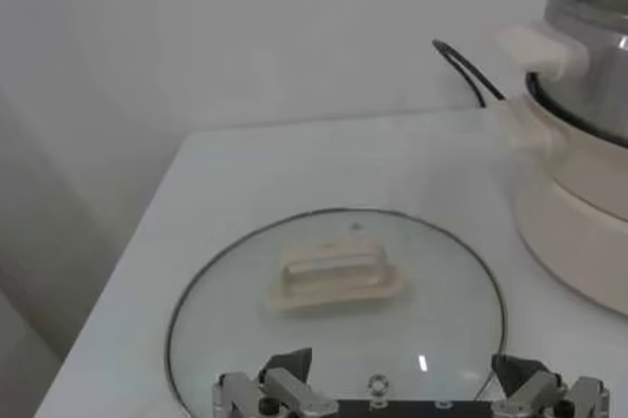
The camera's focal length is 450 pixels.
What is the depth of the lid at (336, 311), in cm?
37.1
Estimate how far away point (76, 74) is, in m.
0.563
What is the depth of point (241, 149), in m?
0.604
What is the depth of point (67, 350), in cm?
80.0
